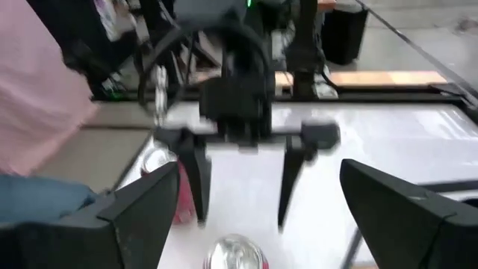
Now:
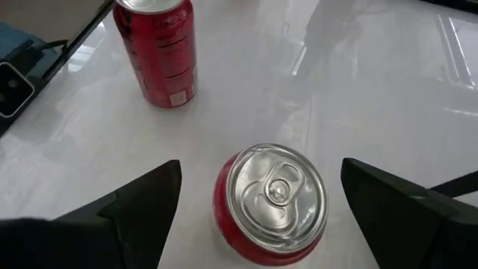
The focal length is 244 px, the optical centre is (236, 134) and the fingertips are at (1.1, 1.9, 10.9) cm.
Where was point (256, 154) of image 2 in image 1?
[221, 244]
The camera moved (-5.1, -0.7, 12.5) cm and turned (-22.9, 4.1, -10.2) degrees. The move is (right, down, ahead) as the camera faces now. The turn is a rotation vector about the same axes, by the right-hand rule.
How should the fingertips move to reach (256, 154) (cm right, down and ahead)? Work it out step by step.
Same point in image 1: (221, 244)
Lens distortion: small
With the camera's turn undone = (221, 244) rotated by (22.9, -4.1, 10.2) degrees = (196, 135)
Shift in x = 196 − 256 = -60 px
Pixels from centre = 196 − 236 = -40 px
Depth = (focal length × move right − pixels from centre × move ahead) / shift = (244 × (-5.1) − (-40) × 12.5) / (-60) = (-1244.4 − (-500)) / (-60) = -744.4 / (-60) = 12.4 cm
Right of the camera = (x − centre x) × depth / focal length = (256 − 236) × 12.4 / 244 = 1.0 cm
Down from the camera = (y − centre y) × depth / focal length = (154 − 134) × 12.4 / 244 = 1.0 cm
From the fingertips = (right, down, depth) − fingertips = (1.0, 1.0, 12.4) − (1.1, 1.9, 10.9) = (-0.1, -0.9, 1.5) cm
Between the fingers? no
